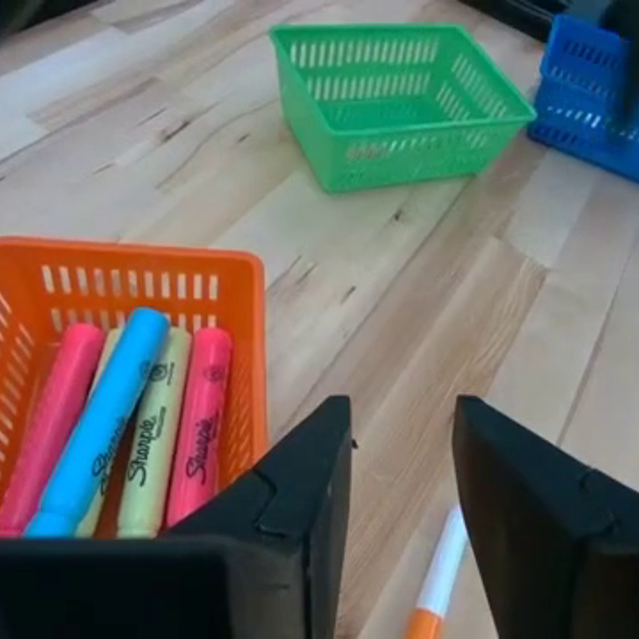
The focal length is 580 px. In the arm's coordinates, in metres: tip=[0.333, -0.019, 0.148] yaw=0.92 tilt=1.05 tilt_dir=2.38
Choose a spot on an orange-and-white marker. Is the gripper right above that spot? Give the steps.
Orange-and-white marker: pixel (442, 577)
Spot straight below the gripper: (305, 618)
Error right in the picture ≈ 0.056 m
Error up in the picture ≈ 0.017 m
Picture right, in the arm's axes = (cos(yaw), sin(yaw)) = (cos(0.92), sin(0.92)) = (0.606, 0.796)
Picture up, in the arm's axes = (-sin(yaw), cos(yaw)) = (-0.796, 0.606)
Move = error right × picture right + error up × picture up = 0.056 × (0.606, 0.796) + 0.017 × (-0.796, 0.606) = (0.020, 0.055) m
Target = tip + move = (0.333, -0.019) + (0.020, 0.055) = (0.353, 0.036) m
Length of the move = √(0.020² + 0.055²) = 0.059 m
Lined up (within 0.02 m)? 0.059 ≥ 0.02, so no
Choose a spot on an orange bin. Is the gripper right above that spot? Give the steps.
Orange bin: pixel (48, 284)
Spot straight below the gripper: (305, 618)
Error right in the picture ≈ -0.125 m
Error up in the picture ≈ 0.116 m
Picture right, in the arm's axes = (cos(yaw), sin(yaw)) = (cos(0.92), sin(0.92)) = (0.606, 0.796)
Picture up, in the arm's axes = (-sin(yaw), cos(yaw)) = (-0.796, 0.606)
Move = error right × picture right + error up × picture up = -0.125 × (0.606, 0.796) + 0.116 × (-0.796, 0.606) = (-0.168, -0.029) m
Target = tip + move = (0.333, -0.019) + (-0.168, -0.029) = (0.165, -0.048) m
Length of the move = √((-0.168)² + (-0.029)²) = 0.170 m
Lined up (within 0.02 m)? 0.170 ≥ 0.02, so no
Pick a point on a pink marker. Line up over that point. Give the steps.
Pink marker: pixel (84, 338)
Spot straight below the gripper: (305, 618)
Error right in the picture ≈ -0.109 m
Error up in the picture ≈ 0.103 m
Picture right, in the arm's axes = (cos(yaw), sin(yaw)) = (cos(0.92), sin(0.92)) = (0.606, 0.796)
Picture up, in the arm's axes = (-sin(yaw), cos(yaw)) = (-0.796, 0.606)
Move = error right × picture right + error up × picture up = -0.109 × (0.606, 0.796) + 0.103 × (-0.796, 0.606) = (-0.148, -0.024) m
Target = tip + move = (0.333, -0.019) + (-0.148, -0.024) = (0.185, -0.043) m
Length of the move = √((-0.148)² + (-0.024)²) = 0.150 m
Lined up before moving (within 0.02 m)? 0.150 ≥ 0.02, so no
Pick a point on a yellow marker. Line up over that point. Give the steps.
Yellow marker: pixel (158, 410)
Spot straight below the gripper: (305, 618)
Error right in the picture ≈ -0.070 m
Error up in the picture ≈ 0.071 m
Picture right, in the arm's axes = (cos(yaw), sin(yaw)) = (cos(0.92), sin(0.92)) = (0.606, 0.796)
Picture up, in the arm's axes = (-sin(yaw), cos(yaw)) = (-0.796, 0.606)
Move = error right × picture right + error up × picture up = -0.070 × (0.606, 0.796) + 0.071 × (-0.796, 0.606) = (-0.099, -0.013) m
Target = tip + move = (0.333, -0.019) + (-0.099, -0.013) = (0.234, -0.032) m
Length of the move = √((-0.099)² + (-0.013)²) = 0.100 m
Lined up before moving (within 0.02 m)? 0.100 ≥ 0.02, so no
